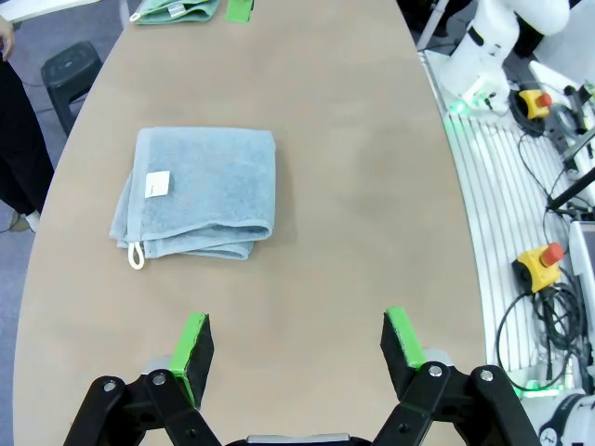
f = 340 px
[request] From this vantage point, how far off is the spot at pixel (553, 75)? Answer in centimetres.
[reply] 87.7
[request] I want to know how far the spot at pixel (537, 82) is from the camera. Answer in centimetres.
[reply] 83.5
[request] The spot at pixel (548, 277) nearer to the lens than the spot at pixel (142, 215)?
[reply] No
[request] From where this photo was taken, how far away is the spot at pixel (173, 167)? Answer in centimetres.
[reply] 40.8
